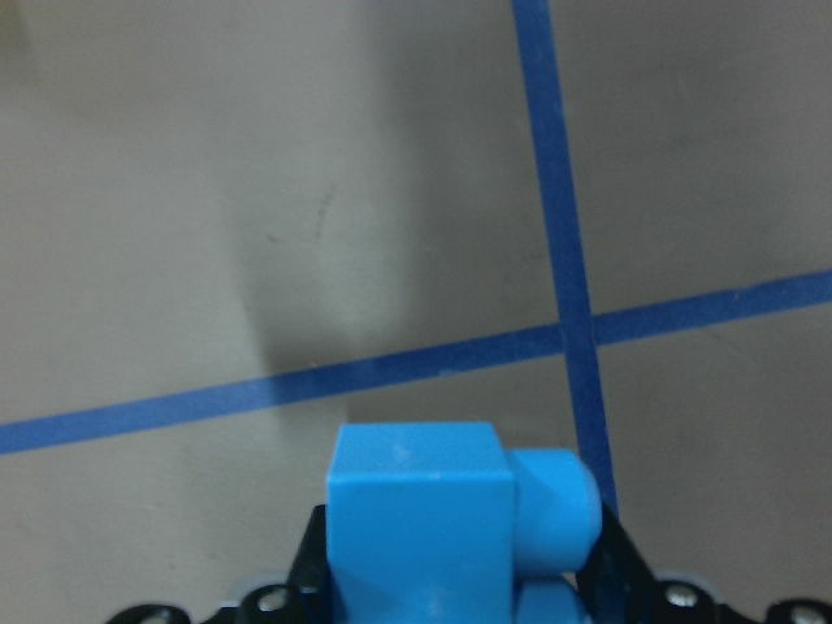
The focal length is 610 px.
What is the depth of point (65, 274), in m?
0.190
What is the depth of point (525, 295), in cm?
19.0
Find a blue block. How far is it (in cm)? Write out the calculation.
Position in the image: (420, 510)
Edges: (328, 523), (512, 523)
Size in pixels = 512 - 328 = 184 px
True size ≈ 3.8 cm
Distance from the camera = focal length * true size / size in pixels = 610 * 3.8 / 184 = 12.6 cm
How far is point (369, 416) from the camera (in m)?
0.199
